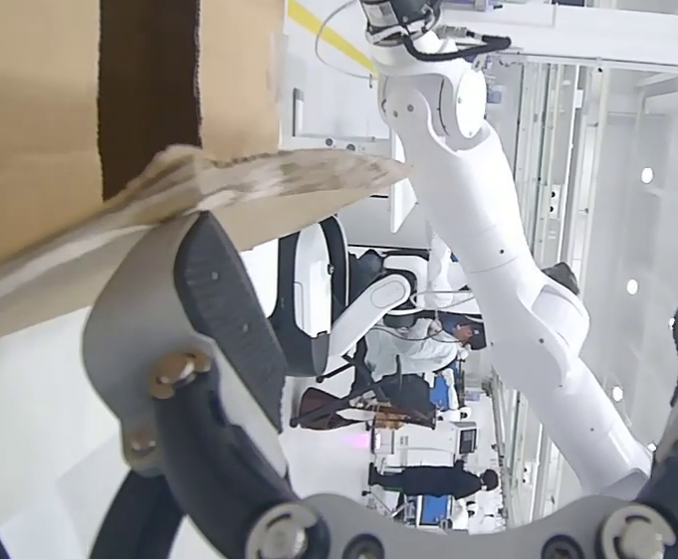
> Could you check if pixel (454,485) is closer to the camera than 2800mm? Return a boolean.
False
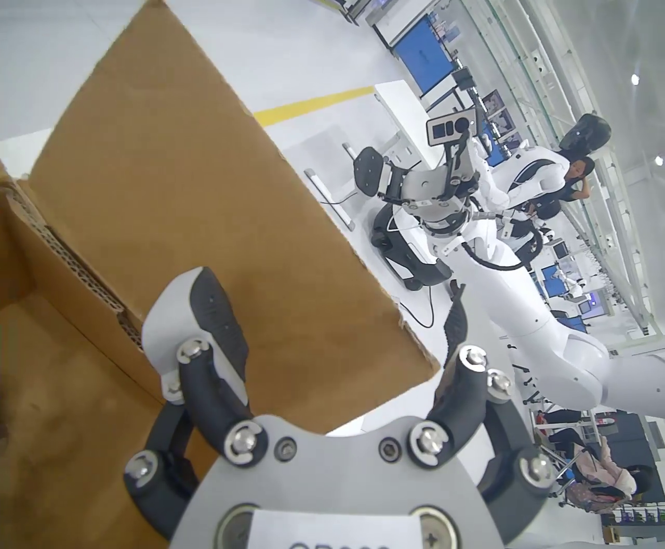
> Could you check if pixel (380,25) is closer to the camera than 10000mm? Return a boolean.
True
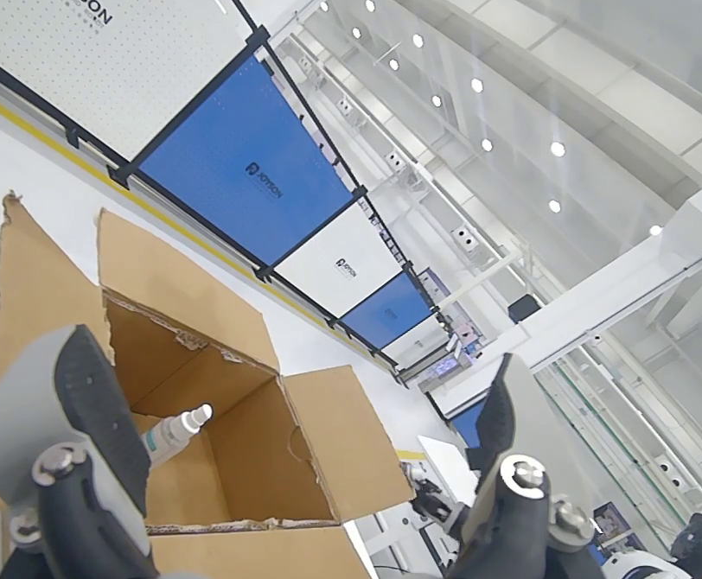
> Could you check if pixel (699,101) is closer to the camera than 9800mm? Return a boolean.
True
